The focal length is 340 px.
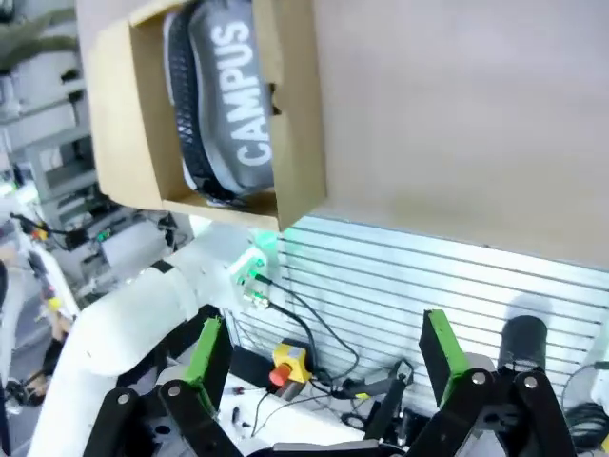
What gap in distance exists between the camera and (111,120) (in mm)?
393

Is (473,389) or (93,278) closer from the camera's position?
(473,389)

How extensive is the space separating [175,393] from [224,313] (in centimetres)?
81.6

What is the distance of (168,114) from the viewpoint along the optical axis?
1.245ft

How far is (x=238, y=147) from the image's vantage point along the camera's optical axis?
30.7 cm

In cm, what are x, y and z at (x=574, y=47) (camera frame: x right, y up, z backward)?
(21.2, 14.8, -18.2)

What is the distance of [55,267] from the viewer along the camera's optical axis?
5.412ft

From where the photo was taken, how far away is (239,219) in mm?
346

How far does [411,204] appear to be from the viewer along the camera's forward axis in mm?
328

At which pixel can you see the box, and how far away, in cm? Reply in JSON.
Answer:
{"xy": [300, 125], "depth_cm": 30.0}

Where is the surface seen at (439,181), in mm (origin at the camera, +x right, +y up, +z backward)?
(125, 50, -302)

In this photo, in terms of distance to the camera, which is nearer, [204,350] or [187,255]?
[204,350]

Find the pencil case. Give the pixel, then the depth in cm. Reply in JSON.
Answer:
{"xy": [224, 95], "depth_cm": 29.4}

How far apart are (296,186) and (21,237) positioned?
2.62m

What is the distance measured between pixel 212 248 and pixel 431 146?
451mm

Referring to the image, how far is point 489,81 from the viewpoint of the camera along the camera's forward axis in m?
0.24

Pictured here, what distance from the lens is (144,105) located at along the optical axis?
13.74 inches

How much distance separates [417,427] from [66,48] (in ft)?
9.28

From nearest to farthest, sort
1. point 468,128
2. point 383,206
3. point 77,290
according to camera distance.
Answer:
point 468,128
point 383,206
point 77,290
